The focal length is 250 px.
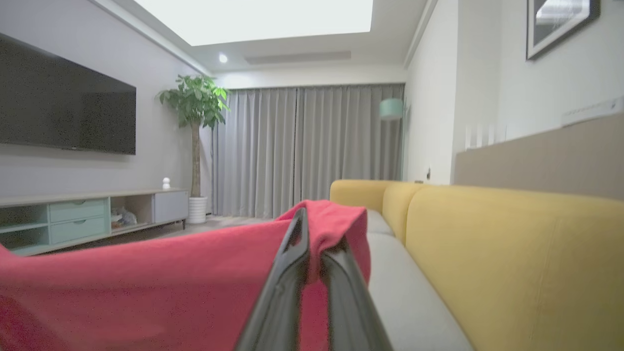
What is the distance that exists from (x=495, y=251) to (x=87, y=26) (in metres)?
3.231

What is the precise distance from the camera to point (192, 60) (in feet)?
11.702

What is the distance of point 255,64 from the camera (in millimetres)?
3844

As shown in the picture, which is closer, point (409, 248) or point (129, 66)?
point (409, 248)

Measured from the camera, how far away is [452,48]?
1.774 m

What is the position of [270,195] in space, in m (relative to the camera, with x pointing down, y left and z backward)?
(0.317, 0.652, -3.907)

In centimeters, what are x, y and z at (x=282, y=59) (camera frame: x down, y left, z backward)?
(-166.2, 41.6, -366.3)

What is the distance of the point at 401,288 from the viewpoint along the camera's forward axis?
0.738 metres

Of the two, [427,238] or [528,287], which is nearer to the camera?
[528,287]

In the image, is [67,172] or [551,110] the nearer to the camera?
[551,110]

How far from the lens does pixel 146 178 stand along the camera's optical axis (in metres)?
2.777

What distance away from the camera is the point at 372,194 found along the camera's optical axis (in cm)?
277.1

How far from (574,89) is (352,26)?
230.8 cm

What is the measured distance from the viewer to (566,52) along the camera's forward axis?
42.51 inches

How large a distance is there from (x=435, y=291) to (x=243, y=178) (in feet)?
11.672

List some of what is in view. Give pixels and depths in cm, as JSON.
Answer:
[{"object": "TV cabinet", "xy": [81, 215], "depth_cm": 177.1}, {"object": "plant", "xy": [196, 105], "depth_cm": 310.6}]

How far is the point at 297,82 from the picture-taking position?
12.560 ft

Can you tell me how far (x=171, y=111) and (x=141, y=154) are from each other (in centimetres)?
75.8
